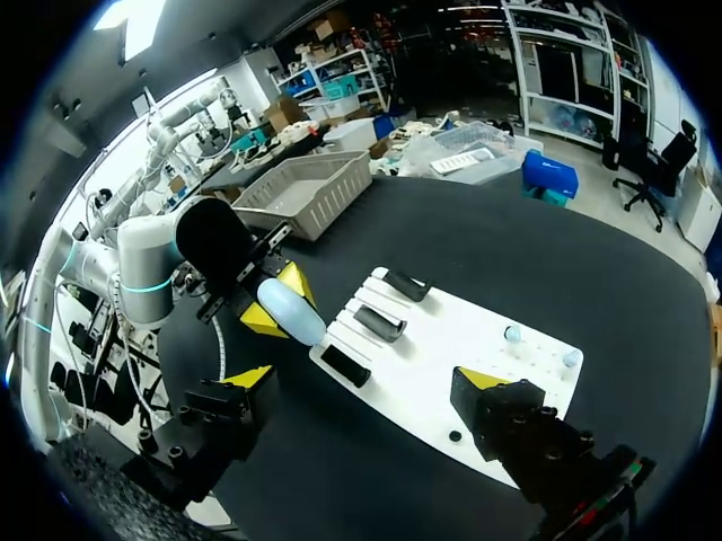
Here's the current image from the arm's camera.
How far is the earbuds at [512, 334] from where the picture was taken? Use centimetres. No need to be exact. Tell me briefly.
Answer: The depth is 19 cm.
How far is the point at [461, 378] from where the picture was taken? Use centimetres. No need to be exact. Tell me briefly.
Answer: The depth is 9 cm.
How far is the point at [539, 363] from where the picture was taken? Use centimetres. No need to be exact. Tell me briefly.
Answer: The depth is 19 cm.
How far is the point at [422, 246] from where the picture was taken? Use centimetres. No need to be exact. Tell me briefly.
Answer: The depth is 35 cm.
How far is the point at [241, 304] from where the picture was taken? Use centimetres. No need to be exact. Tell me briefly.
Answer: The depth is 18 cm.
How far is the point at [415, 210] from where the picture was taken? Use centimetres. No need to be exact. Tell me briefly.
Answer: The depth is 41 cm.
